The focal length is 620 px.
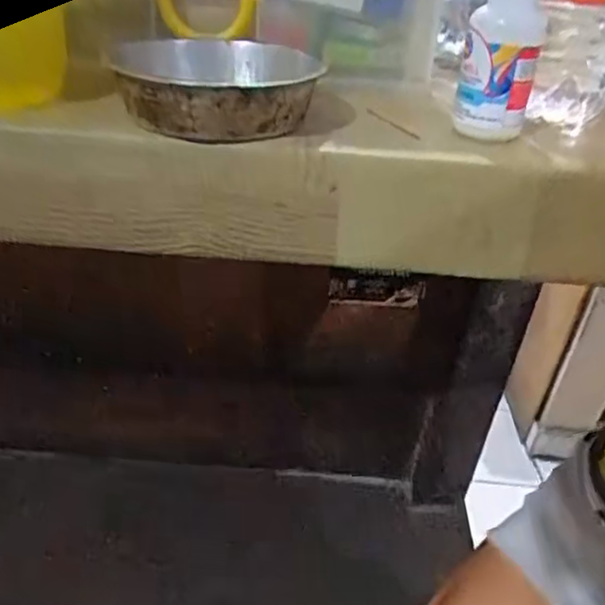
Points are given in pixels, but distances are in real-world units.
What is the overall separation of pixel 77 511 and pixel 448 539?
371mm

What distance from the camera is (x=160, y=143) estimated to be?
29.4 cm

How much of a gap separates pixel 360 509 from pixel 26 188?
0.492 m

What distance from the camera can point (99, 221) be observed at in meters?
0.318

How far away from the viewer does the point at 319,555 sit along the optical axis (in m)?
0.621

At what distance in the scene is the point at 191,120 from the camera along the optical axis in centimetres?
28.3

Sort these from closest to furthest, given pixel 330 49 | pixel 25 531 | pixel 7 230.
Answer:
1. pixel 7 230
2. pixel 330 49
3. pixel 25 531

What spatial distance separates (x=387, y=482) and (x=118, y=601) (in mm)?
303

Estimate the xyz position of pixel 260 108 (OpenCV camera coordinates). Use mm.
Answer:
(-19, -88, 284)

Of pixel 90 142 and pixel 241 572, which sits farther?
pixel 241 572

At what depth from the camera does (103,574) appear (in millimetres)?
573

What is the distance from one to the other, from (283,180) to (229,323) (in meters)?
0.286

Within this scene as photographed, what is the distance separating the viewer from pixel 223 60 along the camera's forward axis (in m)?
0.355

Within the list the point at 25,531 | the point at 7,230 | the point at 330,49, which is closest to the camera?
the point at 7,230

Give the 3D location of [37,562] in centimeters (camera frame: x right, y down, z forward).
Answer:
(-23.7, 23.3, 56.0)

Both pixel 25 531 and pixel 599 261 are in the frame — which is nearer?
pixel 599 261

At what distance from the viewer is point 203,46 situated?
344mm

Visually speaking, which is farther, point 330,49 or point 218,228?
point 330,49

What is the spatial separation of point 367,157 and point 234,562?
1.494ft

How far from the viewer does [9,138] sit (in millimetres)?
295

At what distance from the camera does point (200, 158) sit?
0.293m

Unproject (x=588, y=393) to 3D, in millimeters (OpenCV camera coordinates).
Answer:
(739, 234, 1605)

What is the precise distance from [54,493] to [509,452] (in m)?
1.395
